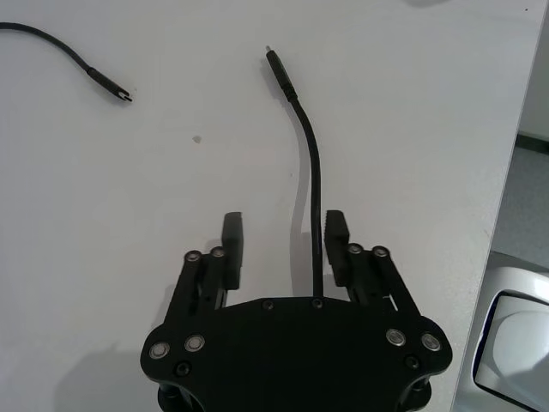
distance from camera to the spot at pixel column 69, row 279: 21.1 cm
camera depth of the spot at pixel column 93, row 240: 21.9 cm
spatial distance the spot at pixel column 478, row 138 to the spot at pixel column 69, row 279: 27.8 cm
